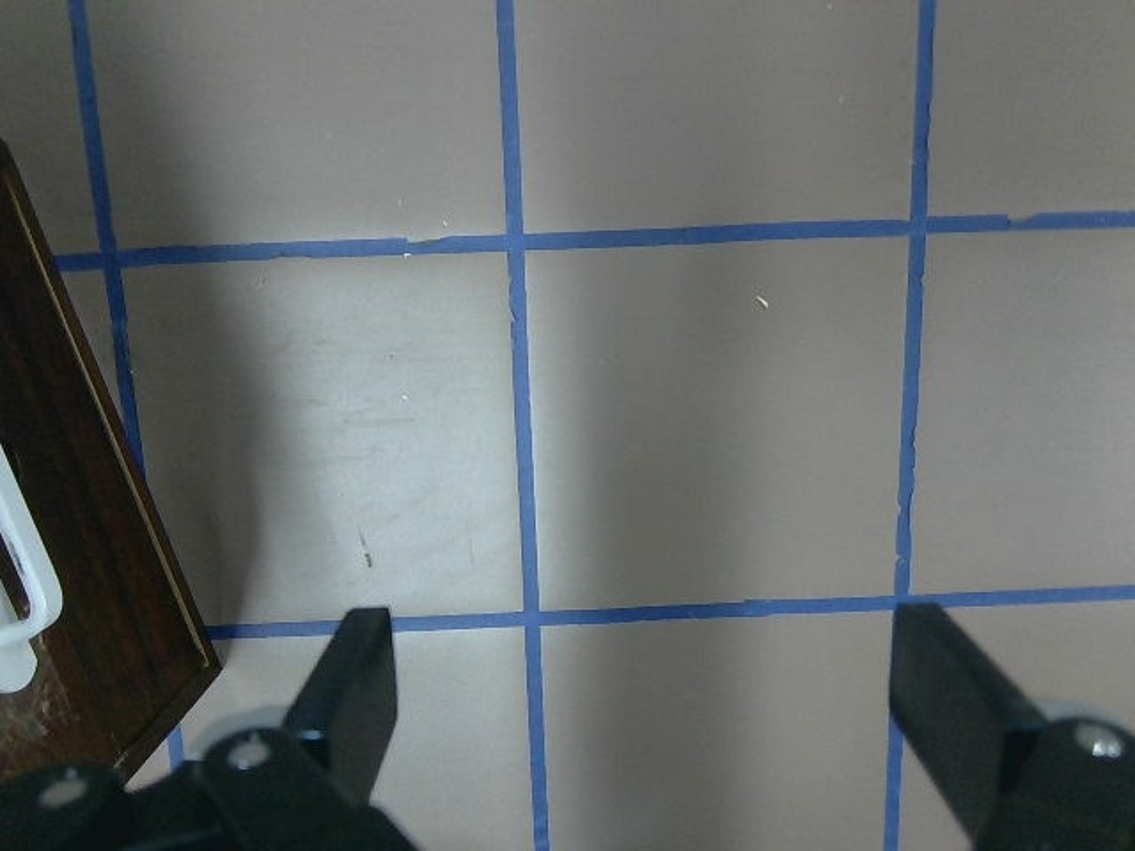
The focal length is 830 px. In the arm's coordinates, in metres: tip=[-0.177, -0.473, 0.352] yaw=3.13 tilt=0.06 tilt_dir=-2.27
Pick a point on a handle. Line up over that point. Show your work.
Handle: at (18, 527)
Where the gripper would land: (593, 392)
Gap right in the picture ≈ -0.245 m
Gap up in the picture ≈ -0.031 m
Picture right, in the arm's axes = (cos(yaw), sin(yaw)) = (cos(3.13), sin(3.13)) = (-1.000, 0.012)
Picture up, in the arm's axes = (-sin(yaw), cos(yaw)) = (-0.012, -1.000)
Move = gap right × picture right + gap up × picture up = -0.245 × (-1.000, 0.012) + (-0.031) × (-0.012, -1.000) = (0.245, 0.028) m
Goal = tip + move = (-0.177, -0.473) + (0.245, 0.028) = (0.068, -0.445) m
Distance to move = √(0.245² + 0.028²) = 0.247 m
Lined up to begin with (within 0.02 m)? 0.247 ≥ 0.02, so no
